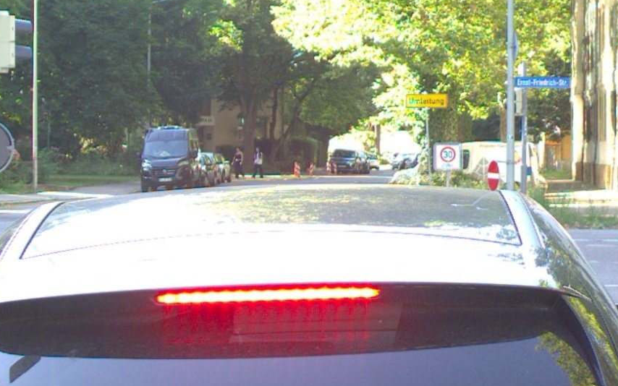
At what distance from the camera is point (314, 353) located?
13.5ft

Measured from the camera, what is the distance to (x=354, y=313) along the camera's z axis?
404 cm

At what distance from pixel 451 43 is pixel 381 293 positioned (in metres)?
58.7

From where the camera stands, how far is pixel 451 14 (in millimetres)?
64796

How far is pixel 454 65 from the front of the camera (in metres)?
61.9

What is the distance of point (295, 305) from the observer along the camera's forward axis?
408 cm

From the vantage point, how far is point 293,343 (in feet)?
13.6

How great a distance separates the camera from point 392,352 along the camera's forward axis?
407cm

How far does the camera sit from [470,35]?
62.8 meters

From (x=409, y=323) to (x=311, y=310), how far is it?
166 millimetres

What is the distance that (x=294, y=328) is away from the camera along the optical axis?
4098mm

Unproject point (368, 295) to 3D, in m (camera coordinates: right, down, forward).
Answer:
(0.10, 0.17, 4.17)

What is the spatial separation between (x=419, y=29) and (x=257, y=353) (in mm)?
64411

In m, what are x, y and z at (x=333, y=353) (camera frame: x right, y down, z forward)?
(0.04, 0.26, 4.12)

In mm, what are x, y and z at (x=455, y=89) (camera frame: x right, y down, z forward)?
(3980, -2802, 67347)
